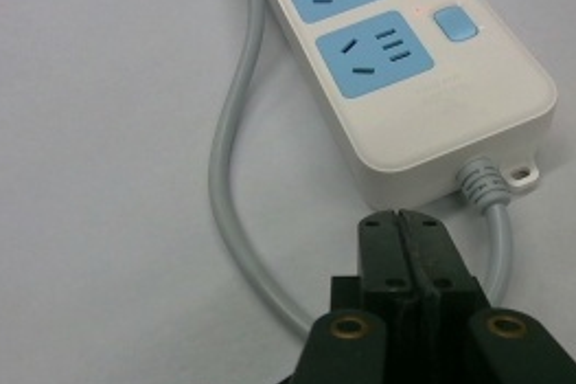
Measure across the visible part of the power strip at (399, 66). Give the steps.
Actual size ≈ 7.3 cm
Edge pixels: (323, 103), (499, 18)
Size in the image = sqrt((499 - 323)^2 + (103 - 18)^2) = 195 px
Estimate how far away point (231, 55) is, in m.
0.22
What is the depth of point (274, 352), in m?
0.15
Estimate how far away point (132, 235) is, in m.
0.18
